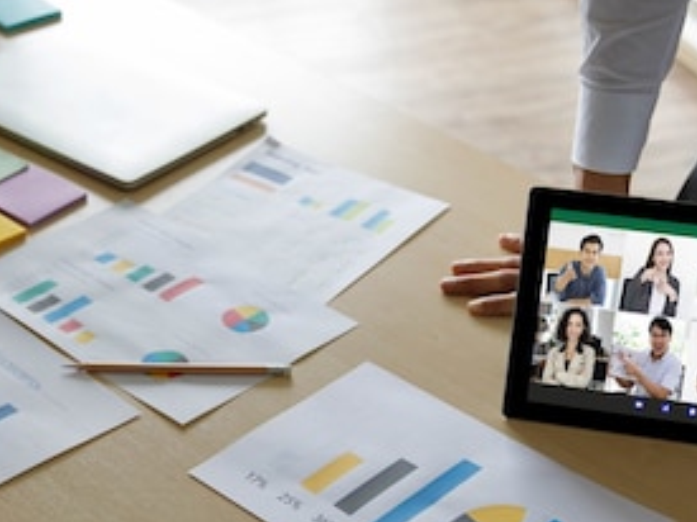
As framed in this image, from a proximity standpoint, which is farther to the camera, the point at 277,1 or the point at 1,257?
the point at 277,1

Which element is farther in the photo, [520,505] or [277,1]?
[277,1]

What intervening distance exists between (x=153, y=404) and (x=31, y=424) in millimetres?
101

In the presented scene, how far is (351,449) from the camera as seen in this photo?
1265mm

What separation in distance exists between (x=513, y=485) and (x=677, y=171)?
2.18 m

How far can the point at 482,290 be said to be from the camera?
4.75 ft

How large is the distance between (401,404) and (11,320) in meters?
0.36

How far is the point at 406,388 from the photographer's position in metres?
1.34

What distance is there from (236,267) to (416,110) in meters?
2.01

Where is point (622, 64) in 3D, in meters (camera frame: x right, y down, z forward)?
(0.30, -0.21, 1.73)

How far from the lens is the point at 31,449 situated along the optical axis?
1.24 metres

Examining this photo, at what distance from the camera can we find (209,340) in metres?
1.37

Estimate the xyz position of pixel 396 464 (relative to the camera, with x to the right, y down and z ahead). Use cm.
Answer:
(4, 16, 125)

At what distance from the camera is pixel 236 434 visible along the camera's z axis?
4.18 ft

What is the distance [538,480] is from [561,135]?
222 cm

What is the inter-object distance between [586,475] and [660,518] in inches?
2.7

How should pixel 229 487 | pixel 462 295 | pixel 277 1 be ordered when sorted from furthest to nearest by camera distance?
pixel 277 1, pixel 462 295, pixel 229 487

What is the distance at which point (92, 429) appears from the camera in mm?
1264

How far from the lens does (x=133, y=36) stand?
1838 mm

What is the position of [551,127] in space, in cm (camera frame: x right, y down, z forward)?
(44, -29, 343)

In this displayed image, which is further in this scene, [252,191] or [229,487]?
[252,191]

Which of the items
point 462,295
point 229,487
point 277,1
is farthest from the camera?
point 277,1

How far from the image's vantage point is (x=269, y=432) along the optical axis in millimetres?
1276
